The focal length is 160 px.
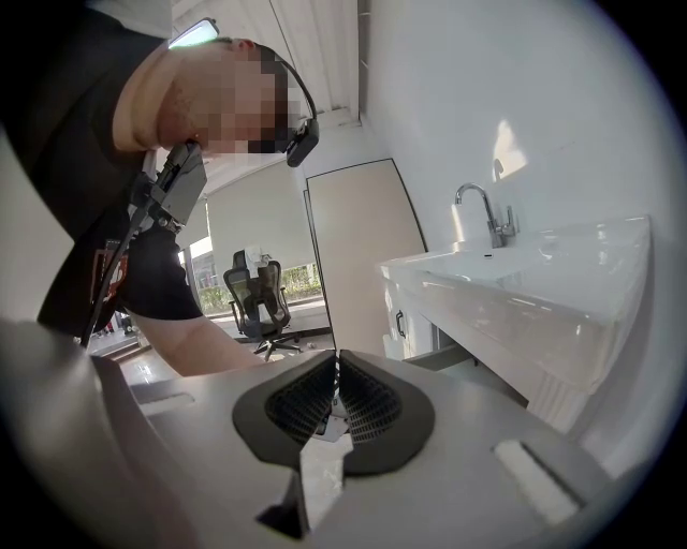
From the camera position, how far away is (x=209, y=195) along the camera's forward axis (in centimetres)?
232.0

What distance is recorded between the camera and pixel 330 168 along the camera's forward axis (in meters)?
1.879

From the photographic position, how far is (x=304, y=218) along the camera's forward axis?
7.010ft

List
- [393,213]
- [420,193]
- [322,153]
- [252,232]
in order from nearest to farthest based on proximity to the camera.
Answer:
[420,193], [393,213], [322,153], [252,232]

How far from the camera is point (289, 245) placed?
2176 millimetres

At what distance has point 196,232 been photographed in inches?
93.65

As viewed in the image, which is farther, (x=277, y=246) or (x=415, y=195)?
(x=277, y=246)

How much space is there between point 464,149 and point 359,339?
145.4 cm

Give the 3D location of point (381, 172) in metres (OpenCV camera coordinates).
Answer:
(0.439, -0.959, 1.421)

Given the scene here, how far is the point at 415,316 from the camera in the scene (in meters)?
0.498

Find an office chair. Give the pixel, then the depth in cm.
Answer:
[259, 295], 143.0 cm

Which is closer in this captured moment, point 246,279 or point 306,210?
point 246,279

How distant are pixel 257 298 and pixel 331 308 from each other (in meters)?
0.705

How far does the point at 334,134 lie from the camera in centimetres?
185.9

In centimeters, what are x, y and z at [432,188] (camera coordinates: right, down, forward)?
(64.8, -55.4, 94.1)

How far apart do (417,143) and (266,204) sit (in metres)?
2.069

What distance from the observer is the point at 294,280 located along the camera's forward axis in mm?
2323

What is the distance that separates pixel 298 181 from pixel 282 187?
0.271 m
